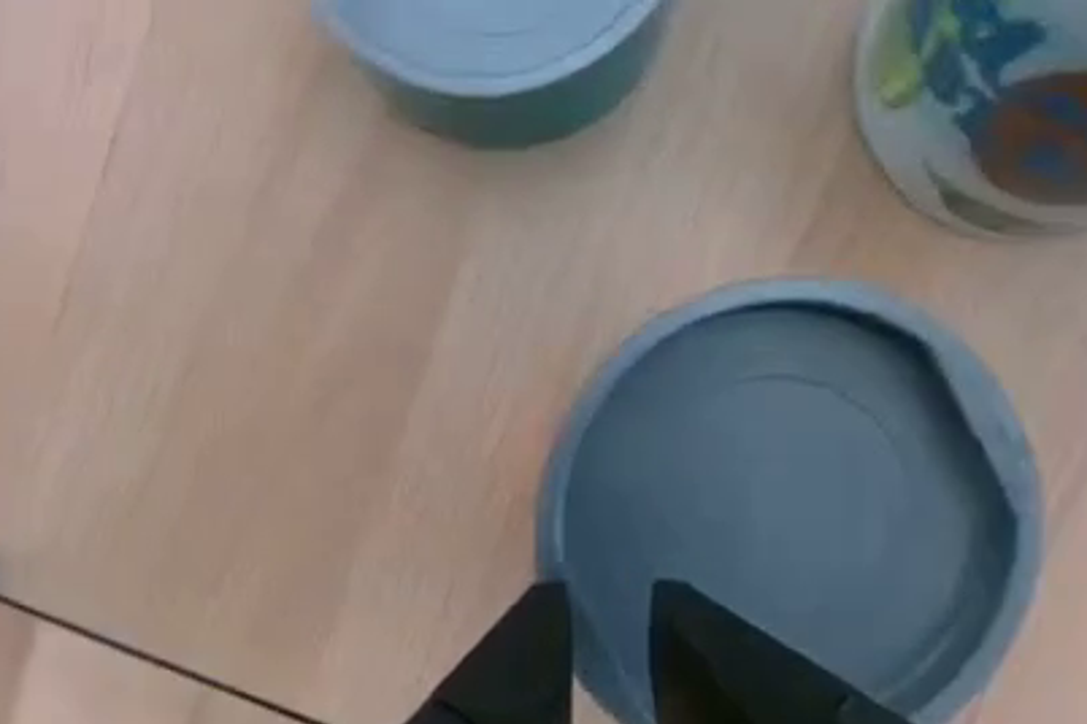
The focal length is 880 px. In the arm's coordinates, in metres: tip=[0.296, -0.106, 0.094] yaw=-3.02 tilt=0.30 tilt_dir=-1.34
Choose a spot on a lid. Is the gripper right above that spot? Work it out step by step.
Lid: at (482, 49)
Where the gripper would land: (580, 536)
Gap right in the picture ≈ -0.019 m
Gap up in the picture ≈ 0.086 m
Picture right, in the arm's axes = (cos(yaw), sin(yaw)) = (cos(-3.02), sin(-3.02)) = (-0.993, -0.121)
Picture up, in the arm's axes = (-sin(yaw), cos(yaw)) = (0.121, -0.993)
Move = gap right · picture right + gap up · picture up = -0.019 · (-0.993, -0.121) + 0.086 · (0.121, -0.993) = (0.029, -0.083) m
Goal = tip + move = (0.296, -0.106) + (0.029, -0.083) = (0.325, -0.189) m
Distance to move = √(0.029² + (-0.083)²) = 0.088 m
Lined up (within 0.02 m)? 0.088 ≥ 0.02, so no
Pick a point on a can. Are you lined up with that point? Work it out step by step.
Can: at (1058, 112)
Where the gripper would land: (580, 536)
Gap right in the picture ≈ 0.064 m
Gap up in the picture ≈ 0.071 m
Picture right, in the arm's axes = (cos(yaw), sin(yaw)) = (cos(-3.02), sin(-3.02)) = (-0.993, -0.121)
Picture up, in the arm's axes = (-sin(yaw), cos(yaw)) = (0.121, -0.993)
Move = gap right · picture right + gap up · picture up = 0.064 · (-0.993, -0.121) + 0.071 · (0.121, -0.993) = (-0.055, -0.078) m
Goal = tip + move = (0.296, -0.106) + (-0.055, -0.078) = (0.241, -0.184) m
Distance to move = √((-0.055)² + (-0.078)²) = 0.095 m
Lined up (within 0.02 m)? 0.095 ≥ 0.02, so no
